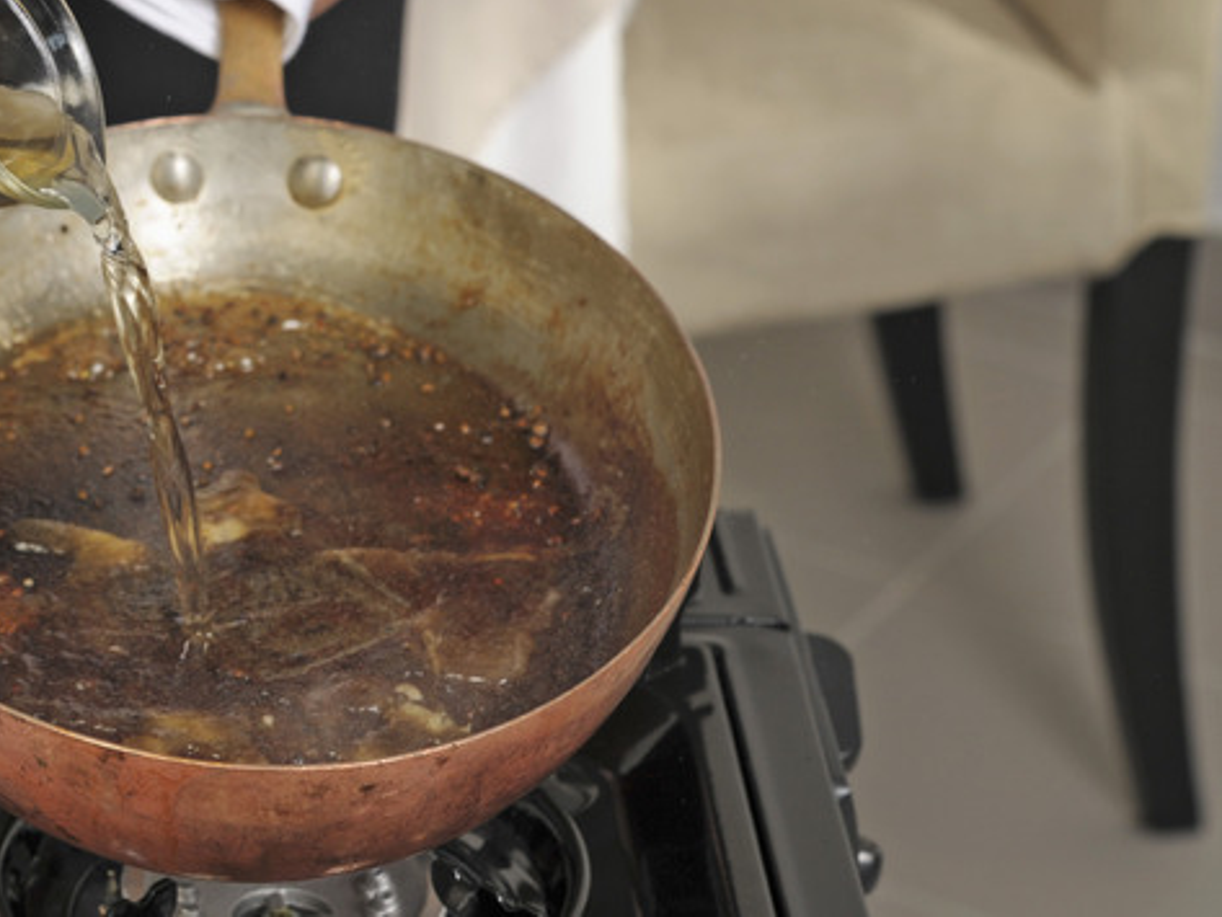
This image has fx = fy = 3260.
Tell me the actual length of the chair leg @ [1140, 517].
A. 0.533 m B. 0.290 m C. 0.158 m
B.
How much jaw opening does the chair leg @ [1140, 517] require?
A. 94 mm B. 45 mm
B.
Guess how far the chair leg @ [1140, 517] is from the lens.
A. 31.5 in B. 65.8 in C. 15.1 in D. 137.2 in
B.
